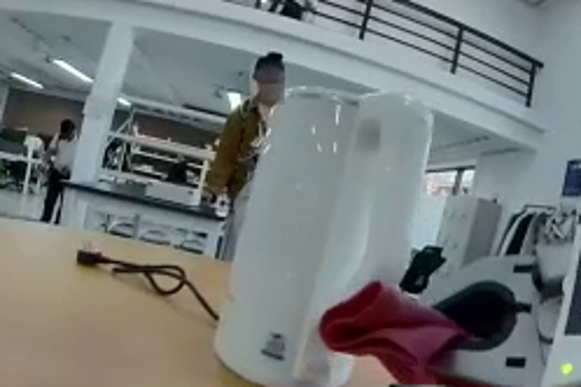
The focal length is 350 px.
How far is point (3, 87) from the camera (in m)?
5.001
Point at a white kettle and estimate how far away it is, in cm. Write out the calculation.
Pixel: (337, 185)
Edges: (247, 221), (408, 257)
Span in pixels = sqrt((408 - 247)^2 + (257 - 221)^2) = 165 px
Physical span ≈ 14.2 cm
Distance = focal length * physical span / span in pixels = 350 * 14.2 / 165 = 30.1 cm
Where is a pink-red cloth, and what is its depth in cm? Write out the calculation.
Pixel: (388, 327)
Edges: (390, 369), (421, 304)
Span in pixels = sqrt((421 - 390)^2 + (369 - 304)^2) = 72 px
Physical span ≈ 4.9 cm
Distance = focal length * physical span / span in pixels = 350 * 4.9 / 72 = 23.8 cm
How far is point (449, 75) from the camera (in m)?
4.087
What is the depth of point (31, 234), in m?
0.562
